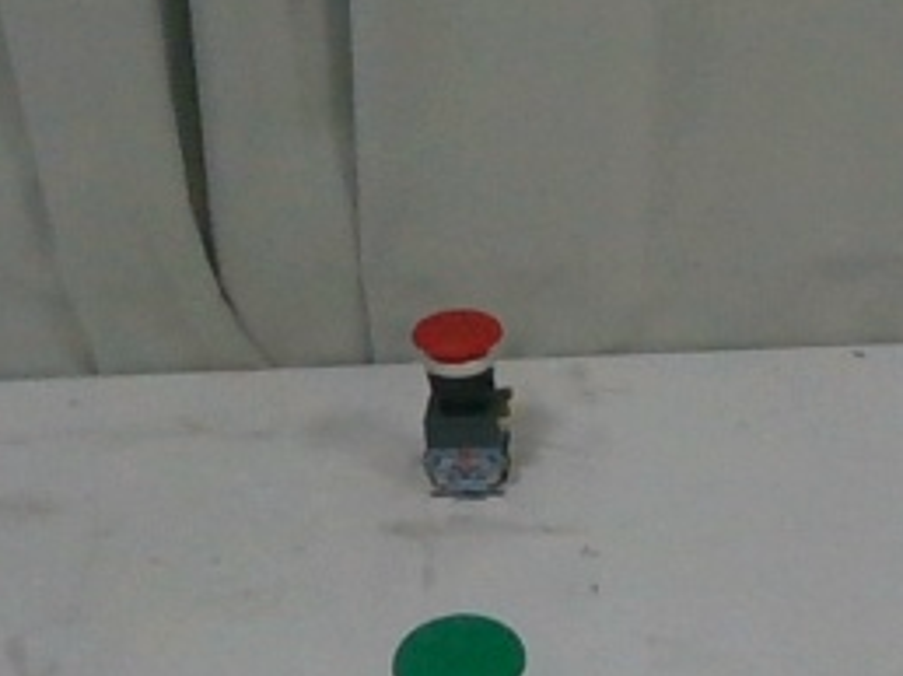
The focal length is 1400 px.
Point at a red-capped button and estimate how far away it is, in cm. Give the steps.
Pixel: (456, 334)
Edge pixels: (414, 338), (502, 338)
Size in pixels = 502 - 414 = 88 px
True size ≈ 3.6 cm
Depth = focal length * true size / size in pixels = 1400 * 3.6 / 88 = 57.3 cm
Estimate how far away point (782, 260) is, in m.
0.679
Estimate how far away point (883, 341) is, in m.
0.714
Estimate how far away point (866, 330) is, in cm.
71.0
